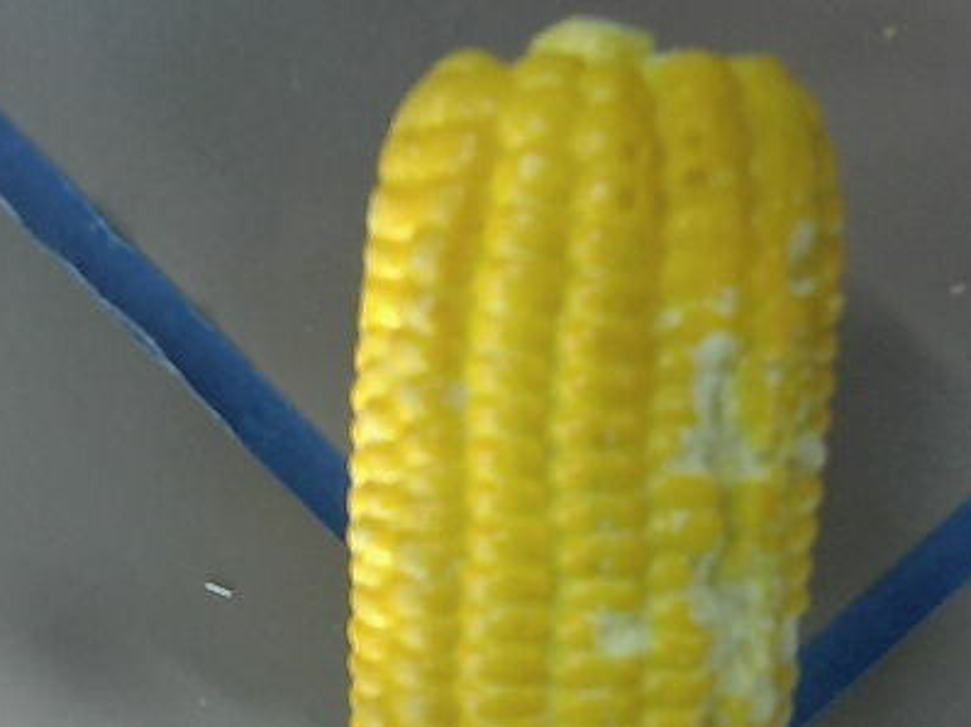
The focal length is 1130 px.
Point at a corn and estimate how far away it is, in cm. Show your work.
Pixel: (598, 315)
Edge pixels: (353, 510), (809, 551)
Apparent span = sqrt((809 - 353)^2 + (551 - 510)^2) = 458 px
Real span ≈ 4.6 cm
Distance from the camera = focal length * real span / apparent span = 1130 * 4.6 / 458 = 11.3 cm
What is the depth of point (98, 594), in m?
0.183
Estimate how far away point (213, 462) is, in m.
0.180
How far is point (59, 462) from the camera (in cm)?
18.0
